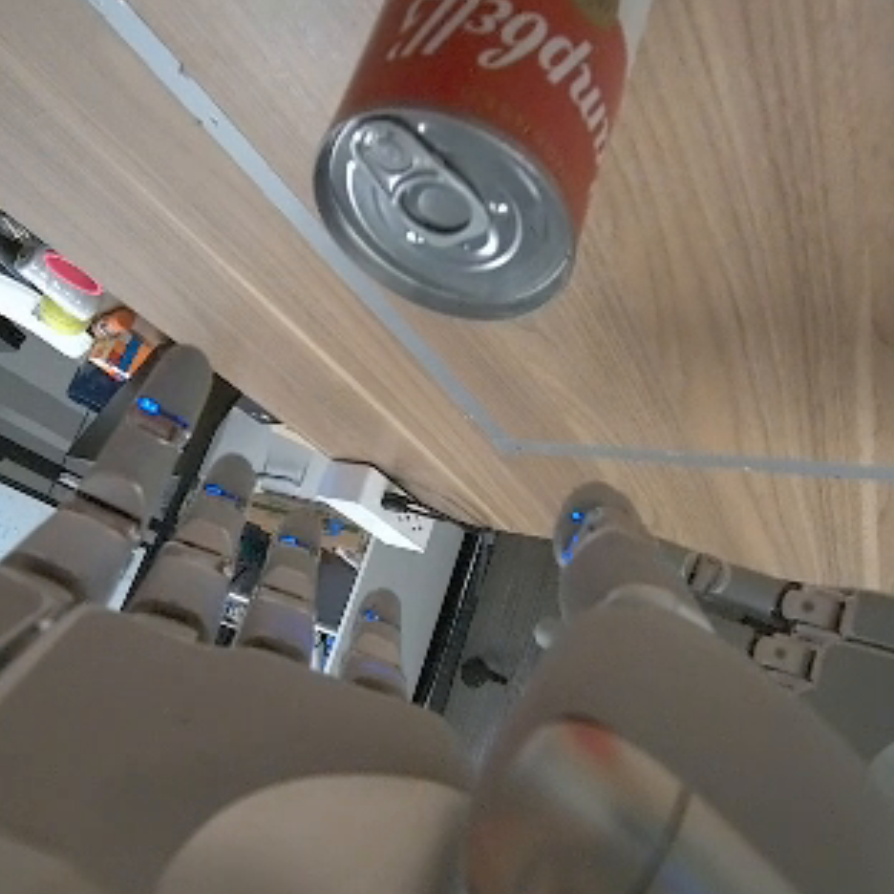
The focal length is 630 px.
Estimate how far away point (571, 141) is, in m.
0.14
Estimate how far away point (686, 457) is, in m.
0.43
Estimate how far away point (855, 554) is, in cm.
47.0
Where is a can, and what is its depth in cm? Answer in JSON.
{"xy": [462, 150], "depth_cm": 13.7}
